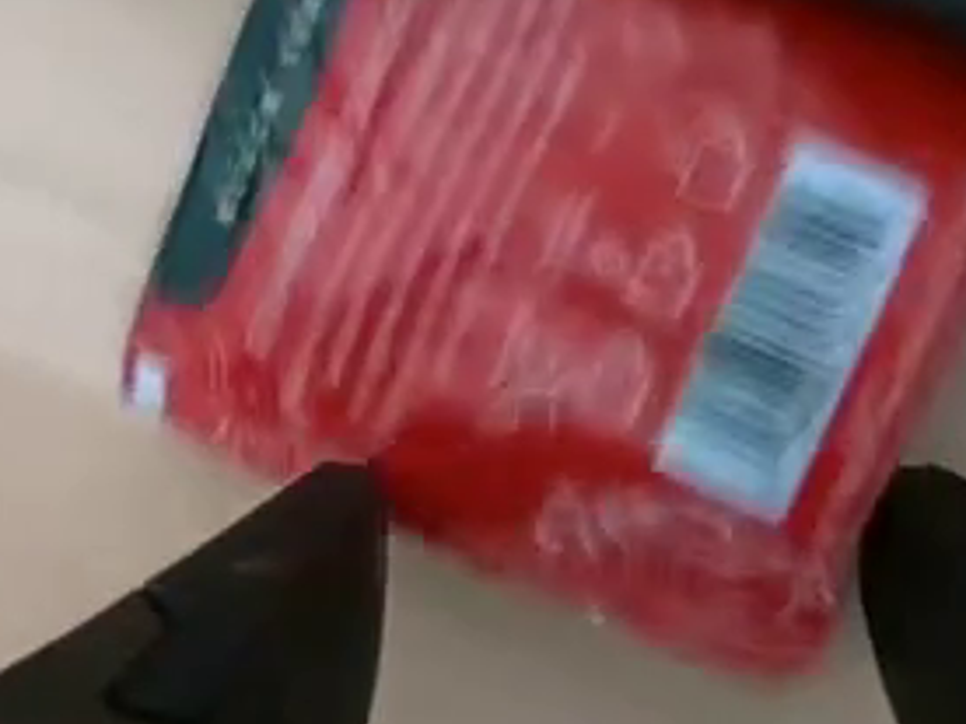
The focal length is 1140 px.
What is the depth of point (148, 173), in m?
0.114
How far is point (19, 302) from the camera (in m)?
0.116
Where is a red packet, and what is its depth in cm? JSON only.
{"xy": [614, 190], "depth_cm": 10.0}
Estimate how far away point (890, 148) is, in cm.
9.6
